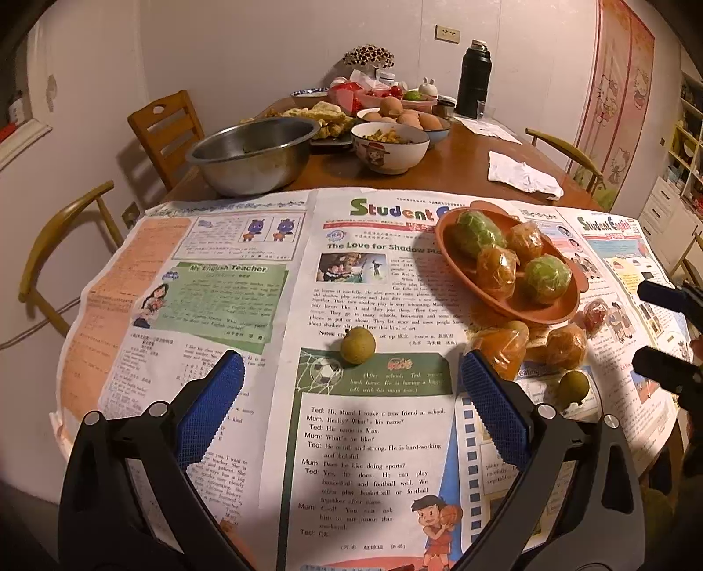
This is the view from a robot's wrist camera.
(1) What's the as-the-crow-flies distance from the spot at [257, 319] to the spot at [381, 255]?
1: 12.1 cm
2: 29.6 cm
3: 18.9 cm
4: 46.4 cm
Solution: 1
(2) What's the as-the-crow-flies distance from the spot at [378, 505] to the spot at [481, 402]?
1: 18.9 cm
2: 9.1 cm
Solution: 2
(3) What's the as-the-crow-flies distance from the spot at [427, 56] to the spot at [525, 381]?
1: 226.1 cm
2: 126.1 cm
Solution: 2
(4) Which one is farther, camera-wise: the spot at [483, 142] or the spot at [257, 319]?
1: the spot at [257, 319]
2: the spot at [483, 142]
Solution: 2
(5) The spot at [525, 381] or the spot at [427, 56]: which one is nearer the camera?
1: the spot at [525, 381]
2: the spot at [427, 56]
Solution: 1
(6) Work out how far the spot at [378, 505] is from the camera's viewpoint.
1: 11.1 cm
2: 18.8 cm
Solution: 1
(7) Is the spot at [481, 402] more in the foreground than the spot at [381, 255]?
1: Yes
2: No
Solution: 1
